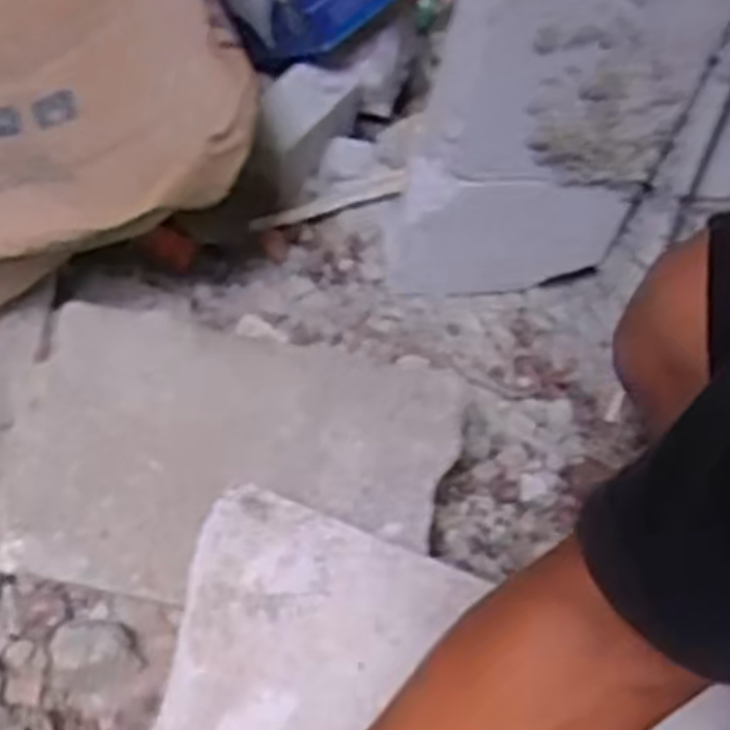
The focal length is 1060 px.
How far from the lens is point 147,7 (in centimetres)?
88.5

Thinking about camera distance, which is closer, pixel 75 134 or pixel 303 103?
pixel 75 134

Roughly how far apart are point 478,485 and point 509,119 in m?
0.29

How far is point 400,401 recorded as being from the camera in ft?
2.49

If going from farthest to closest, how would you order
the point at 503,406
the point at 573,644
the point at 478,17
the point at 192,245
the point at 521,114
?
the point at 192,245
the point at 503,406
the point at 521,114
the point at 478,17
the point at 573,644

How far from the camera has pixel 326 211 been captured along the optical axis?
3.500ft

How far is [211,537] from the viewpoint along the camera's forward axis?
24.80 inches

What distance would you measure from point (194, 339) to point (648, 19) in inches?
15.38

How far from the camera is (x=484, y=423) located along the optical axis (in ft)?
2.95

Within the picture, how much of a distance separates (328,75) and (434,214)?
0.873 feet

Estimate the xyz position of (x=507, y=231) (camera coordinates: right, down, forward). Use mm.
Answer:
(122, -115, 929)

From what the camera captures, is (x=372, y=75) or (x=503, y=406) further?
(x=372, y=75)

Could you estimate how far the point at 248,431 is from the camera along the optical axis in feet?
2.46

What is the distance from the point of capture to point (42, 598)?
78.3cm

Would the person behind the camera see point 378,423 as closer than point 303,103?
Yes

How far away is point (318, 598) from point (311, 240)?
493 millimetres

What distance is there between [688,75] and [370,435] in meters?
0.36

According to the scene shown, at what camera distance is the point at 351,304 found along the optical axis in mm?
981

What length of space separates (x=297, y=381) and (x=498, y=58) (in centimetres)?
27.1

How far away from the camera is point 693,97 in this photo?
0.82m

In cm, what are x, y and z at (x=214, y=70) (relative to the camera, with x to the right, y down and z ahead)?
(-11.7, -22.7, 82.6)

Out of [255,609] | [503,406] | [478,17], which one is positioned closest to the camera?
[255,609]

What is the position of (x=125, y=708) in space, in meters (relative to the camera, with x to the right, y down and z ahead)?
(-0.175, 0.252, 0.765)
